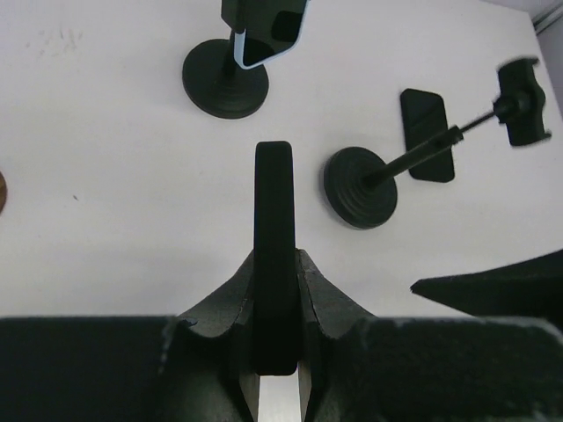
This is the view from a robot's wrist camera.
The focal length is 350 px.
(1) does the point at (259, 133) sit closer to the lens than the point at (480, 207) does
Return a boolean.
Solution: true
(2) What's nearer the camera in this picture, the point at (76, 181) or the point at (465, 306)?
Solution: the point at (465, 306)
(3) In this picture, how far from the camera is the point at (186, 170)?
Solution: ~0.408 m
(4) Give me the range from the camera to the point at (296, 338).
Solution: ~0.088 m
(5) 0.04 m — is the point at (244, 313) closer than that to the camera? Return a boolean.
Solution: false
